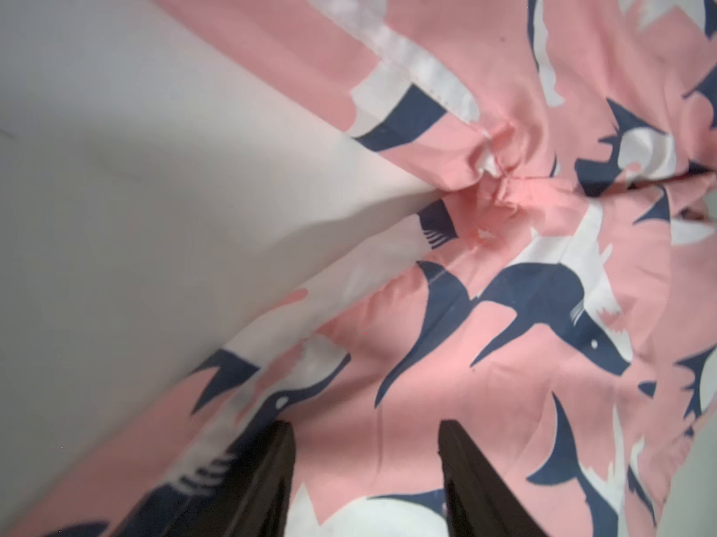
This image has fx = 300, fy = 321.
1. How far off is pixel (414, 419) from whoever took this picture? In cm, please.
10.8 cm
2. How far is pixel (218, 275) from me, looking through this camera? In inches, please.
3.1 in
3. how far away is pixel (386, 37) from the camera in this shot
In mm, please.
86 mm
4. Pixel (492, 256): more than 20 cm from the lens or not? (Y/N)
N
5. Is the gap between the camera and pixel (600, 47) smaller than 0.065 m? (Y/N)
N
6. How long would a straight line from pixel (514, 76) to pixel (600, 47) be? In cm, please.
8.5 cm
